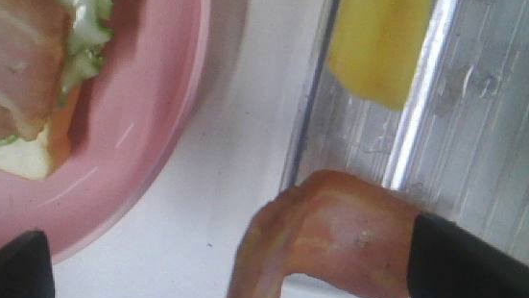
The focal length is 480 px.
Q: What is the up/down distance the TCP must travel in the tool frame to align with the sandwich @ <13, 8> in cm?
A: 5.6 centimeters up
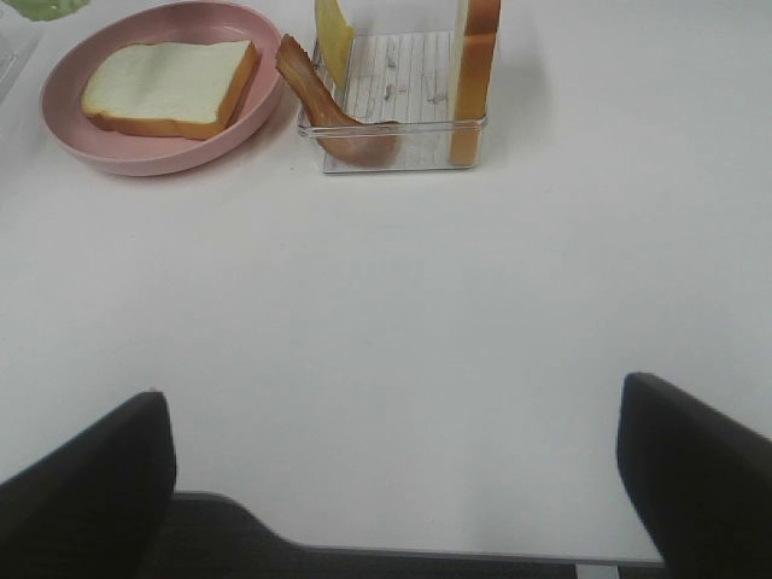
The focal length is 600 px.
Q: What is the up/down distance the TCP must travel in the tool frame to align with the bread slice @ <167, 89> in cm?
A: 3.1 centimeters up
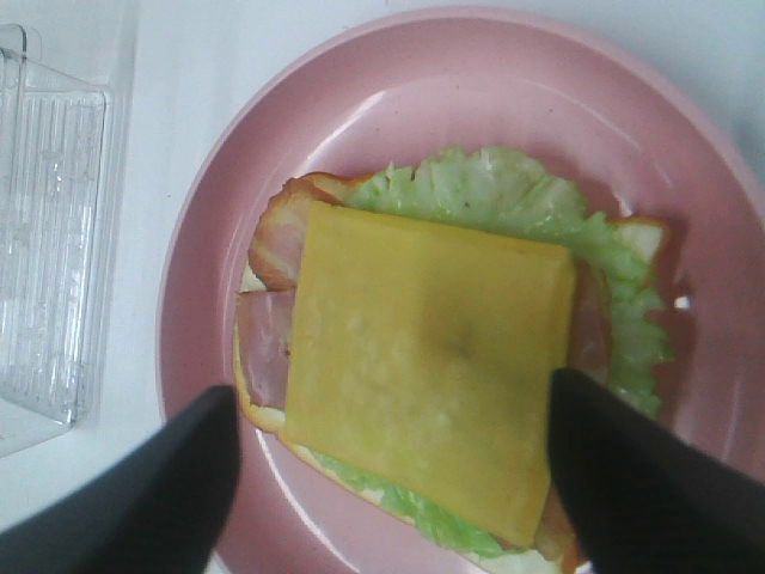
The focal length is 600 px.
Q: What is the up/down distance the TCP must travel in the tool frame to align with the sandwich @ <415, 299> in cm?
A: 0.5 centimeters up
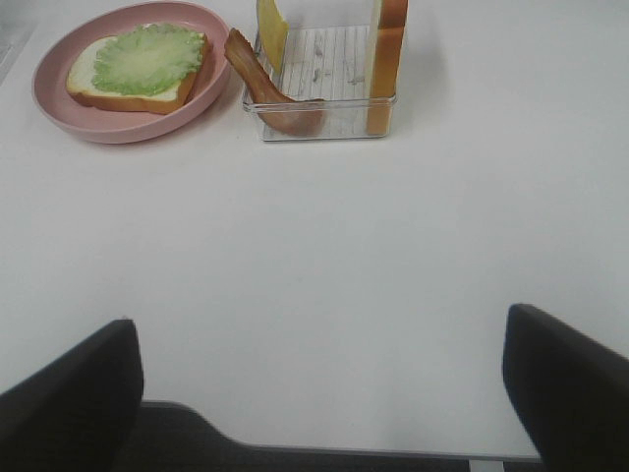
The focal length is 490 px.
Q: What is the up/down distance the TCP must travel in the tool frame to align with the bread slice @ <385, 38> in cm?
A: 6.6 centimeters up
